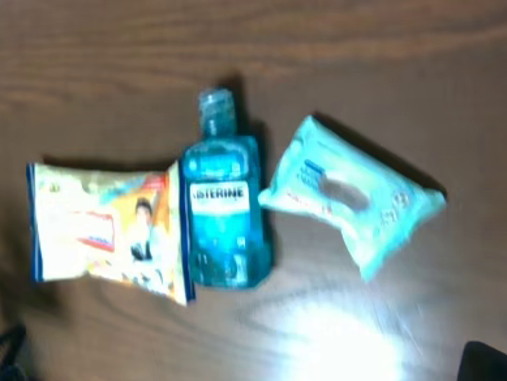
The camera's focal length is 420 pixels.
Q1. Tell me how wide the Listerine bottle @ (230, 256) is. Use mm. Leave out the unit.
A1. 64

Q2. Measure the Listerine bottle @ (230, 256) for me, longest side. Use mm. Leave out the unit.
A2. 173

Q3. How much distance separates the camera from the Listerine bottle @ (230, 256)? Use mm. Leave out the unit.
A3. 373

